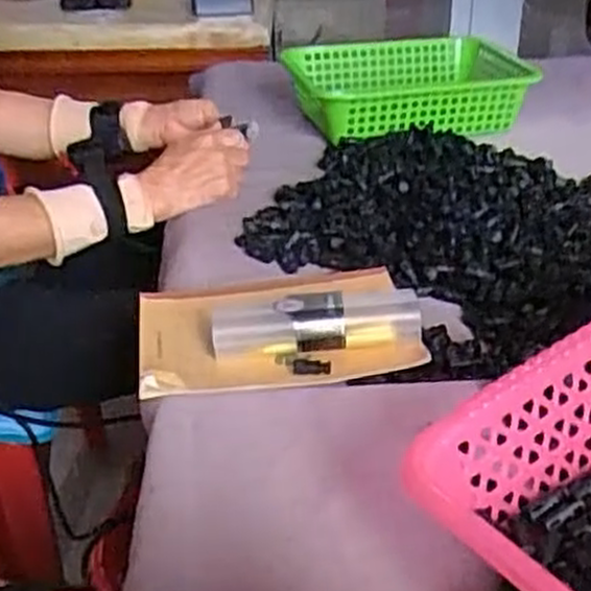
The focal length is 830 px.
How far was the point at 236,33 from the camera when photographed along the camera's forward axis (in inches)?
72.66

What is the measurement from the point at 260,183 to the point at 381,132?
7.24 inches

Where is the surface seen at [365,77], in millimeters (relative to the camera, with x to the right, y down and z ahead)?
(101, -308, 1179)

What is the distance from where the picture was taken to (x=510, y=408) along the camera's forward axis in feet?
1.400

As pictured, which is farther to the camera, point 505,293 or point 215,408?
point 505,293

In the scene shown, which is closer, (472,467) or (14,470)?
(472,467)

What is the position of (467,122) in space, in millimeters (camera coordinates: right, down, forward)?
(215, -216, 1028)

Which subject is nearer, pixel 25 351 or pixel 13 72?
pixel 25 351

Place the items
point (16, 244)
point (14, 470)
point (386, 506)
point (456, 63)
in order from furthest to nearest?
point (456, 63) > point (14, 470) > point (16, 244) > point (386, 506)

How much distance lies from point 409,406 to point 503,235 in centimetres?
26.2

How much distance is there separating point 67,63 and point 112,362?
44.36 inches

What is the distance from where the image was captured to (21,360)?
87.2 cm

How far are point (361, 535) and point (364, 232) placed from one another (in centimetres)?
38.4

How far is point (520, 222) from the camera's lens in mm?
766

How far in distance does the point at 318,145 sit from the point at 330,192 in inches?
6.30

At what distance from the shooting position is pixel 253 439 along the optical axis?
531 mm

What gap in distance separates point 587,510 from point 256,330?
0.281 meters

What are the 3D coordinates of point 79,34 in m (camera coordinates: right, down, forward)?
(-0.454, -0.552, 1.820)

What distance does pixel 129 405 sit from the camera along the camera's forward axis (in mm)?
903

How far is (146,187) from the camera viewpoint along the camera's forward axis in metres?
0.873

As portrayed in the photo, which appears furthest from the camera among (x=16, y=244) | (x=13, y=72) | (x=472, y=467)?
(x=13, y=72)

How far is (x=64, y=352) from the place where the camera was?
886 millimetres

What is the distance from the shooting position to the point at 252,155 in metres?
0.978
